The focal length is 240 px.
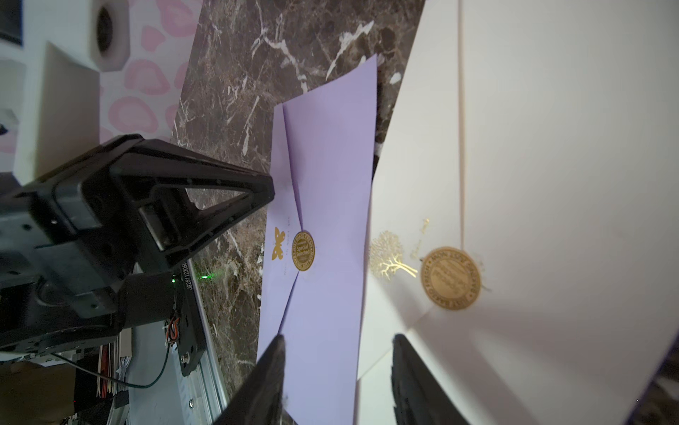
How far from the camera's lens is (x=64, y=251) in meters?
0.10

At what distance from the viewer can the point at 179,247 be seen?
134 mm

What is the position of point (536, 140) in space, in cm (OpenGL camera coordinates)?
(7.3, 2.5, -8.7)

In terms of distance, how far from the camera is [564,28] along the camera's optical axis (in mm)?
83

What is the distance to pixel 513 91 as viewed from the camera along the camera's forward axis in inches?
3.64

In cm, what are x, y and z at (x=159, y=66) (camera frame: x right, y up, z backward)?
(-31.9, 24.6, -42.6)

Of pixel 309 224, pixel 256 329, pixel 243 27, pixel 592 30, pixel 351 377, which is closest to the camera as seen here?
pixel 592 30

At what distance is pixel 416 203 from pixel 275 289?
0.13 m

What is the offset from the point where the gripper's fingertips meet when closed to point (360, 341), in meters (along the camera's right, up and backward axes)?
(0.013, -0.017, -0.040)

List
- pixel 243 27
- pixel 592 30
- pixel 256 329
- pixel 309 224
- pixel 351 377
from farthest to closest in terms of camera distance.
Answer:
pixel 243 27 > pixel 256 329 > pixel 309 224 > pixel 351 377 > pixel 592 30

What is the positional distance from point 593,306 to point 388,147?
97 millimetres

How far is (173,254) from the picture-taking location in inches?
5.45

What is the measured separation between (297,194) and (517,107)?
0.14 meters

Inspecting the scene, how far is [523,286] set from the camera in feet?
0.29

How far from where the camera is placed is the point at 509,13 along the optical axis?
9.5cm

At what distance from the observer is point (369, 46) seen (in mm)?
142

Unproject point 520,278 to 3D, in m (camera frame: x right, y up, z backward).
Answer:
(0.068, -0.023, -0.089)

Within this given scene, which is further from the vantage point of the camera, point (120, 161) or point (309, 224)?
point (309, 224)

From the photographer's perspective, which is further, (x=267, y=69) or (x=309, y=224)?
(x=267, y=69)

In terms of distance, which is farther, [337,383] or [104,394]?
[104,394]

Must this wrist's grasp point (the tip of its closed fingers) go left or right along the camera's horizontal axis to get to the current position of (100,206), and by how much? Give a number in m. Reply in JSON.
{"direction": "left", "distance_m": 0.101}

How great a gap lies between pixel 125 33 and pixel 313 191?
0.13m

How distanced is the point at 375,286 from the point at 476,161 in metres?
0.07

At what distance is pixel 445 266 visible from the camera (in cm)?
10.6

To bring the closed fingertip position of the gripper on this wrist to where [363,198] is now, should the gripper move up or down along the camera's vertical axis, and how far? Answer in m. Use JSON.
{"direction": "up", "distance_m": 0.059}

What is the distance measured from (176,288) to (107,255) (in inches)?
9.92

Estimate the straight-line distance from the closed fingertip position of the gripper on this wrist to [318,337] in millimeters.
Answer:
69
